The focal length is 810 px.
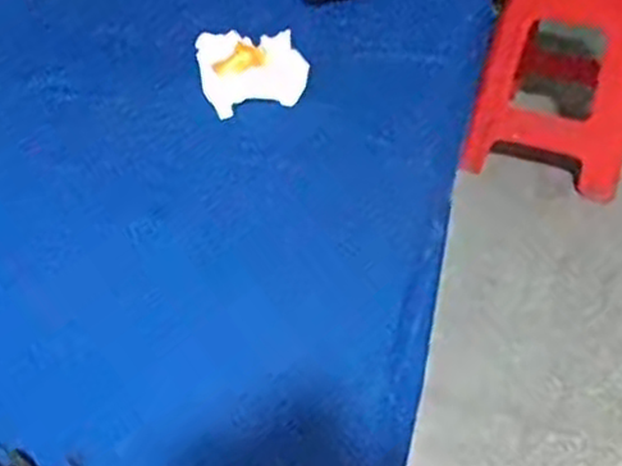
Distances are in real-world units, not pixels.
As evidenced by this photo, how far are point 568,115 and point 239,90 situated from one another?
1.270 metres

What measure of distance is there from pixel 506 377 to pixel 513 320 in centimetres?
17.6

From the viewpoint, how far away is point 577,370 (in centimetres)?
159.9

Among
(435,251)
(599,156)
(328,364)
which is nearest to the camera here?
(328,364)

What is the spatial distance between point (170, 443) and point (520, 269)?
136.1cm

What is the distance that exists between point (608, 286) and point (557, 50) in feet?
1.867

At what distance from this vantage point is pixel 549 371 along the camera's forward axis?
62.15 inches

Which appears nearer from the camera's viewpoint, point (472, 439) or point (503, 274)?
point (472, 439)

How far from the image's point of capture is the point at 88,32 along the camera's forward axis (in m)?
1.094

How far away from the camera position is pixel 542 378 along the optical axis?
1563 millimetres

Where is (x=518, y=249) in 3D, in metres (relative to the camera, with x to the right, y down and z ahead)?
(0.460, 0.036, 1.832)

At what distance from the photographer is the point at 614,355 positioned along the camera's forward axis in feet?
5.293

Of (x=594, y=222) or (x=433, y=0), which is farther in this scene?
(x=594, y=222)

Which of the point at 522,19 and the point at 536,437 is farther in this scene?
the point at 522,19

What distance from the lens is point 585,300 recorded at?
1743 mm

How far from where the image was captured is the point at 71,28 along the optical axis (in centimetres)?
111.2

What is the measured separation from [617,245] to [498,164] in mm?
335

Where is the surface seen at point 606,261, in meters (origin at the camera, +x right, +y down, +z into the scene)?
(0.634, 0.063, 1.790)

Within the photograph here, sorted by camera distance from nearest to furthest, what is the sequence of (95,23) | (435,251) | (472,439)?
(435,251), (95,23), (472,439)

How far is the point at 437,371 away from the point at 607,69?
2.843ft

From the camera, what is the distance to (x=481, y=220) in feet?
6.134

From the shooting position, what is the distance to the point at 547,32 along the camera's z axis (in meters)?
1.918

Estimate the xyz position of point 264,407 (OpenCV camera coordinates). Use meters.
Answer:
(-0.035, 0.131, 0.604)
